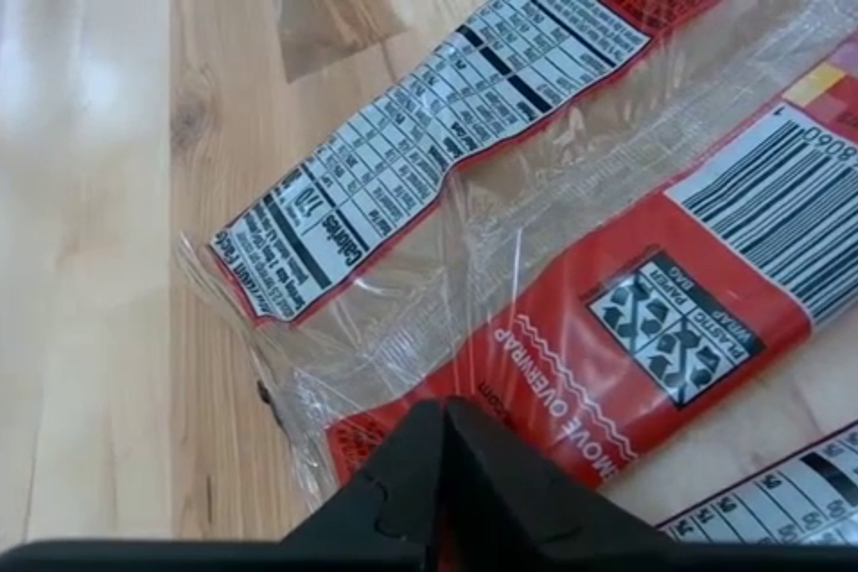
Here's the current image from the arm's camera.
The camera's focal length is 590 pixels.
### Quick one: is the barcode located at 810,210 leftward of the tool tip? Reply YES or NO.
NO

